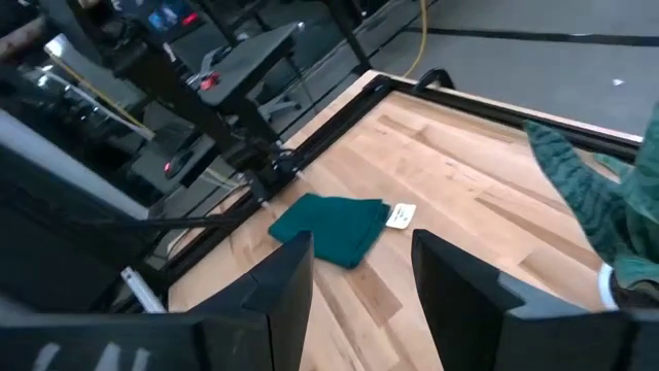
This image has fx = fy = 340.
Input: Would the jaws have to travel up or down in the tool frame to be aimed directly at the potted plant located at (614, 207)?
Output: down
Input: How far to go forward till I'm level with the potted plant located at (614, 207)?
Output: 12.7cm
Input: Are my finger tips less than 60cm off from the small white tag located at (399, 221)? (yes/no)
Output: yes
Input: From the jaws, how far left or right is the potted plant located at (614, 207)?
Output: 19.3cm right
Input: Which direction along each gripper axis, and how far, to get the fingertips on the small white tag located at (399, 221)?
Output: 9.0cm right, 18.8cm down, 38.9cm forward
